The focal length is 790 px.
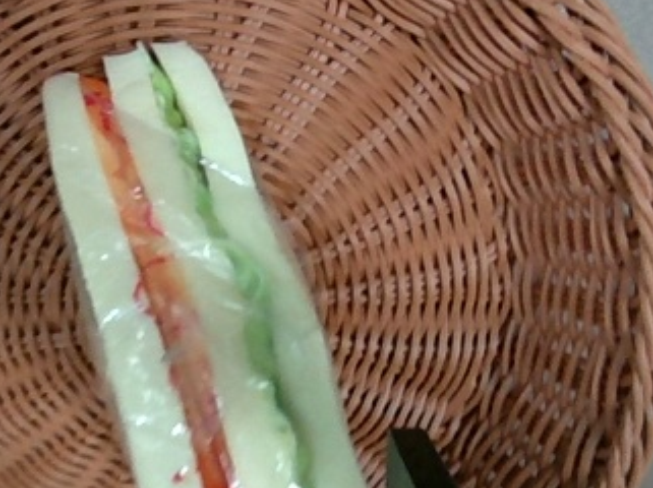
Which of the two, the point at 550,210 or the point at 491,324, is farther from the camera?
the point at 491,324

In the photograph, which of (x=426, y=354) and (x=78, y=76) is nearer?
(x=78, y=76)

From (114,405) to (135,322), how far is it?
1.8cm

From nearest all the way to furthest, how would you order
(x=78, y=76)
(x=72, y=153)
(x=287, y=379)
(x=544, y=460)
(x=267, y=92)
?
(x=287, y=379)
(x=72, y=153)
(x=78, y=76)
(x=267, y=92)
(x=544, y=460)

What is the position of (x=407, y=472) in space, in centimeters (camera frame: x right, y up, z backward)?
(1.3, -3.7, -13.4)

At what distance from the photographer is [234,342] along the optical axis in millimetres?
172

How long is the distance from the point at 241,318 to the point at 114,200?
0.144ft

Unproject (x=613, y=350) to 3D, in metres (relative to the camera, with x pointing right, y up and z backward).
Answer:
(0.084, -0.031, -0.242)

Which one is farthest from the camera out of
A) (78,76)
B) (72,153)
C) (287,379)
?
(78,76)

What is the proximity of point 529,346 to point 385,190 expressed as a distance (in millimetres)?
71

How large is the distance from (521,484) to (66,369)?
154mm

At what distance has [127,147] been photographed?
19.5 centimetres

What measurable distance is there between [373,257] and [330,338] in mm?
31

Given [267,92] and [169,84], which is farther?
[267,92]

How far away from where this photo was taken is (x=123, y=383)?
16.8 centimetres

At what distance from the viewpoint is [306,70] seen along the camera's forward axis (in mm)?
238

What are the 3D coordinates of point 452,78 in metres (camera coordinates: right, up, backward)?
(0.038, 0.051, -0.241)

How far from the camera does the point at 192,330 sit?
0.172m

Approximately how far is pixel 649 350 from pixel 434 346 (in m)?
0.067

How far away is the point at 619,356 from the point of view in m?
0.241

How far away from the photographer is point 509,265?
0.269 metres

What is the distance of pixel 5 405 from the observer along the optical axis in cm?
26.2

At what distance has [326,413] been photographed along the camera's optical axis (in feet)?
0.565
